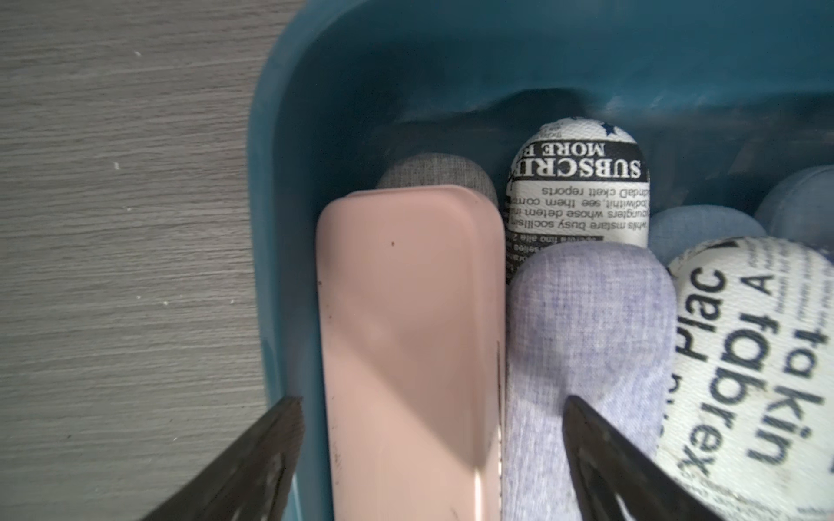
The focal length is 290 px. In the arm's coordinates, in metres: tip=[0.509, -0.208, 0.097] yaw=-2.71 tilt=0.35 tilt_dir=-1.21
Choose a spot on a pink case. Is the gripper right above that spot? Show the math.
Pink case: at (405, 315)
Where the gripper would land: (425, 415)
Error right in the image ≈ -0.005 m
Error up in the image ≈ 0.032 m
Image right, in the arm's axes = (cos(yaw), sin(yaw)) = (cos(-2.71), sin(-2.71)) = (-0.908, -0.418)
Image up, in the arm's axes = (-sin(yaw), cos(yaw)) = (0.418, -0.908)
Move = error right × image right + error up × image up = -0.005 × (-0.908, -0.418) + 0.032 × (0.418, -0.908) = (0.018, -0.027) m
Goal = tip + move = (0.509, -0.208) + (0.018, -0.027) = (0.527, -0.235) m
Distance to move = √(0.018² + (-0.027)²) = 0.032 m
Lined up (within 0.02 m)? 0.032 ≥ 0.02, so no
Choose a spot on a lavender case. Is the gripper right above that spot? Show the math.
Lavender case: at (587, 339)
Where the gripper would land: (425, 415)
Error right in the image ≈ 0.052 m
Error up in the image ≈ 0.024 m
Image right, in the arm's axes = (cos(yaw), sin(yaw)) = (cos(-2.71), sin(-2.71)) = (-0.908, -0.418)
Image up, in the arm's axes = (-sin(yaw), cos(yaw)) = (0.418, -0.908)
Move = error right × image right + error up × image up = 0.052 × (-0.908, -0.418) + 0.024 × (0.418, -0.908) = (-0.037, -0.044) m
Goal = tip + move = (0.509, -0.208) + (-0.037, -0.044) = (0.472, -0.252) m
Distance to move = √((-0.037)² + (-0.044)²) = 0.057 m
Lined up (within 0.02 m)? 0.057 ≥ 0.02, so no
